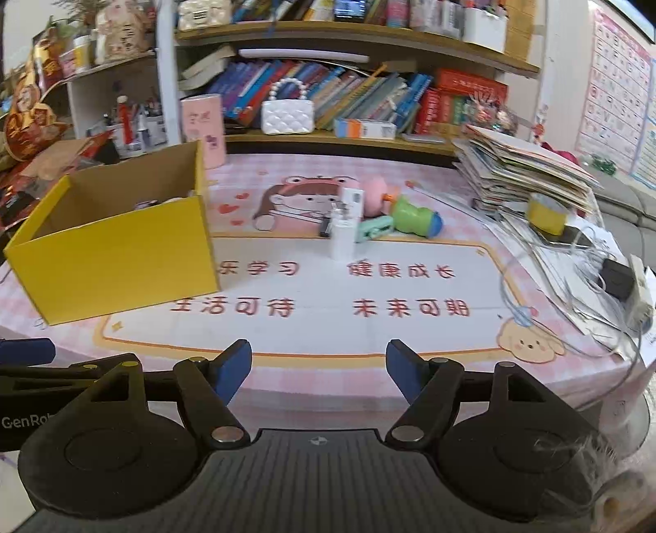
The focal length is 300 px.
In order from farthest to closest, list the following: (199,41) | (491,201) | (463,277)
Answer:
1. (199,41)
2. (491,201)
3. (463,277)

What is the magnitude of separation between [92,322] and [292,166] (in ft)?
1.621

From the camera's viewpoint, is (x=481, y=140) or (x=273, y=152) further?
(x=273, y=152)

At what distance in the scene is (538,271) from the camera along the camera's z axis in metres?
0.376

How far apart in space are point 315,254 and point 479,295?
0.215 meters

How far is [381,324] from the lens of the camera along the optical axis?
30.4 centimetres

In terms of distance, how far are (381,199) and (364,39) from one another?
0.496 m

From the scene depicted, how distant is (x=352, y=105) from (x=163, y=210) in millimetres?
622

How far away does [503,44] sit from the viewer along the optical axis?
0.473 meters

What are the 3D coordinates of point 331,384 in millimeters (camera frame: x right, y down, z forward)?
(13, 97, 251)

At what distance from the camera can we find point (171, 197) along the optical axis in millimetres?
440

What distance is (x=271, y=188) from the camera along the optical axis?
0.541 metres

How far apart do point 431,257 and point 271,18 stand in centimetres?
66.5

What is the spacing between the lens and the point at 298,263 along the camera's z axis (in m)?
0.375

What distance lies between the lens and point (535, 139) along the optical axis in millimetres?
600

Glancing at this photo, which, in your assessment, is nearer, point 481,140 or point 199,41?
point 481,140

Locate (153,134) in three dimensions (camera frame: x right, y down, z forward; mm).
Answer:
(-490, -415, 764)

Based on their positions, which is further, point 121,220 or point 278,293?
point 278,293

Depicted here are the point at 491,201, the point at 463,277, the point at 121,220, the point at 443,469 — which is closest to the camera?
the point at 443,469

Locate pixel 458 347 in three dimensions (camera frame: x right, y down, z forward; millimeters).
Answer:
(144, 76, 281)

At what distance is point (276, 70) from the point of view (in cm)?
64.4

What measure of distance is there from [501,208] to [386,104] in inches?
15.68

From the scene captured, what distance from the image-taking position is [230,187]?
21.39 inches
